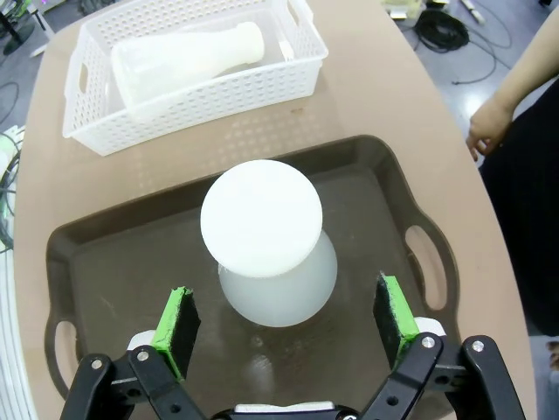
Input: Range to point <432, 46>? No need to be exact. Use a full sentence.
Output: The camera depth at point <432, 46> is 54 inches.
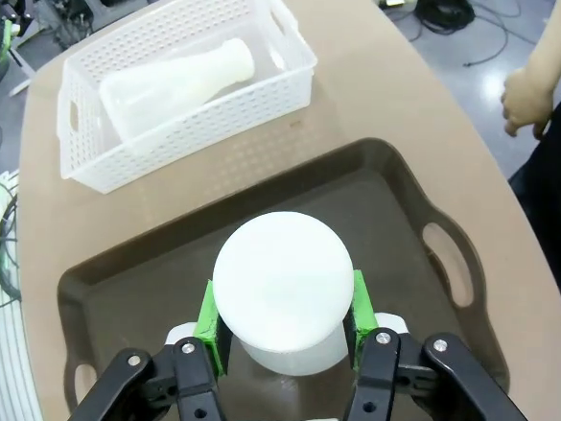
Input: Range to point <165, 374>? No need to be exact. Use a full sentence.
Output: The camera depth at point <165, 374> is 4 inches.
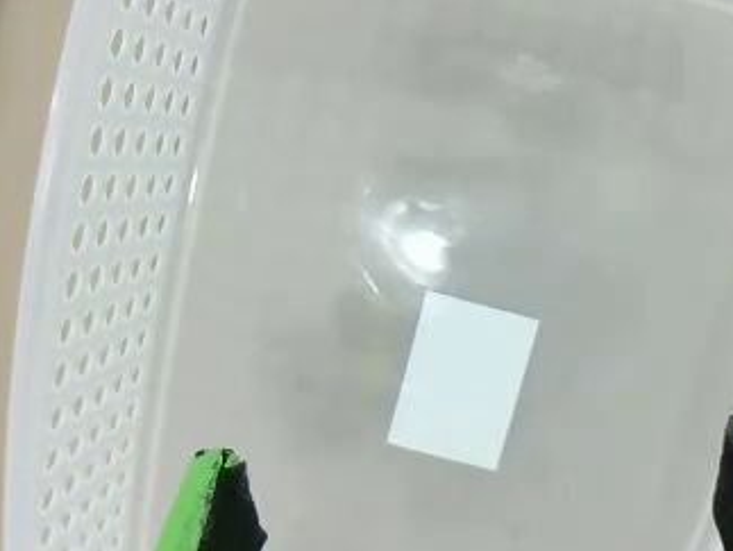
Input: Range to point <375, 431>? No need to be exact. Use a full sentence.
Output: The camera depth at point <375, 431> is 10 inches.
